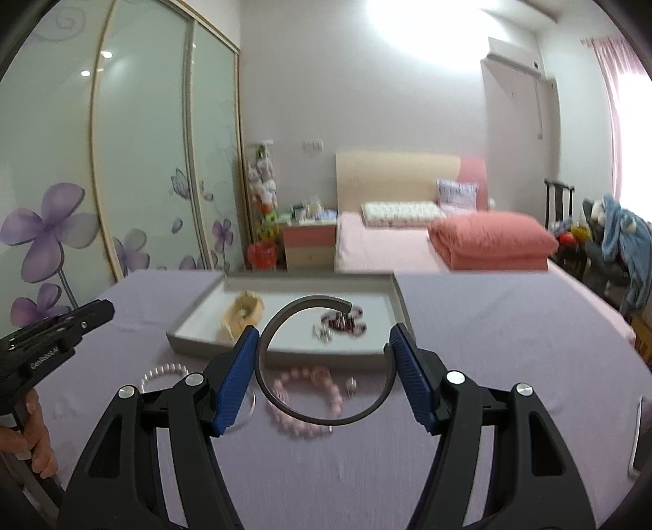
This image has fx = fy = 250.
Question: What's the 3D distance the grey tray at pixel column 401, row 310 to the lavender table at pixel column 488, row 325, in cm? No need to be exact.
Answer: 15 centimetres

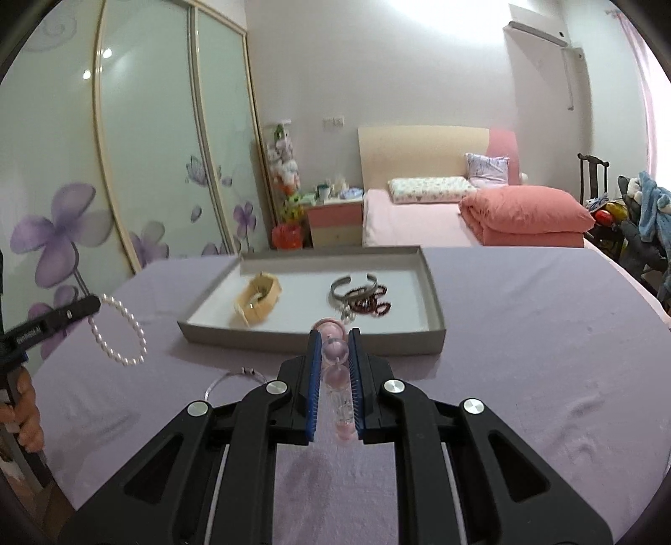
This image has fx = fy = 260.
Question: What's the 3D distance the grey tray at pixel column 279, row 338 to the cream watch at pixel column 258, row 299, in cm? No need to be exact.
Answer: 11 centimetres

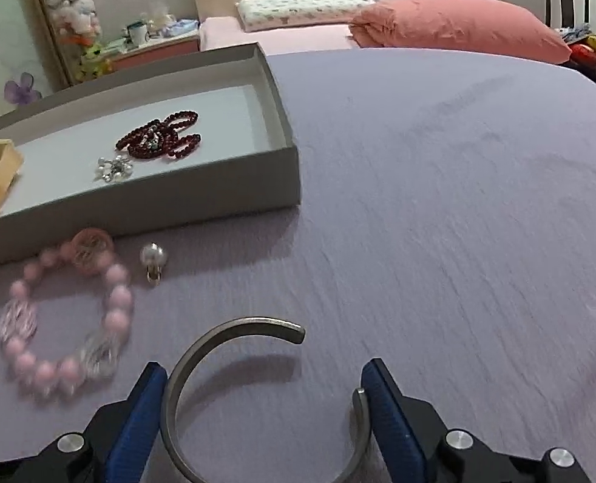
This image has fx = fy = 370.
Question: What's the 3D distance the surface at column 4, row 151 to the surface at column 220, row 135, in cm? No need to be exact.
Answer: 18 centimetres

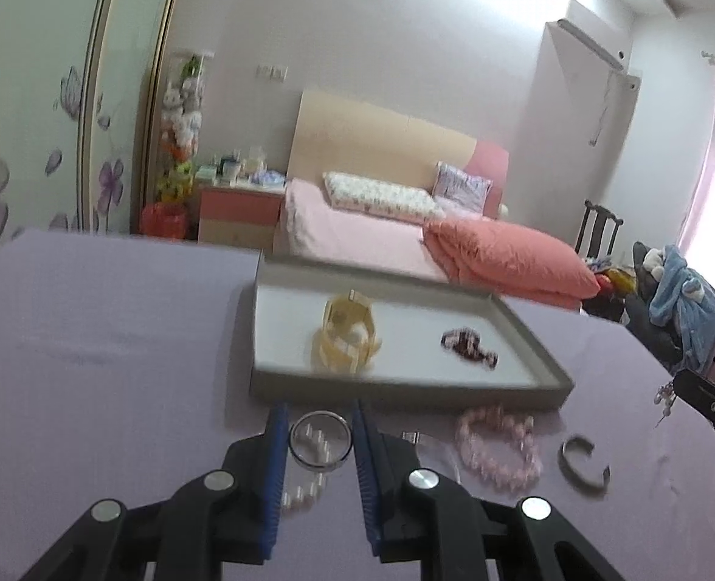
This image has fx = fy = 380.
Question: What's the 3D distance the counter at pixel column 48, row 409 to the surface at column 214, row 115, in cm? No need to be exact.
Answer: 216 centimetres

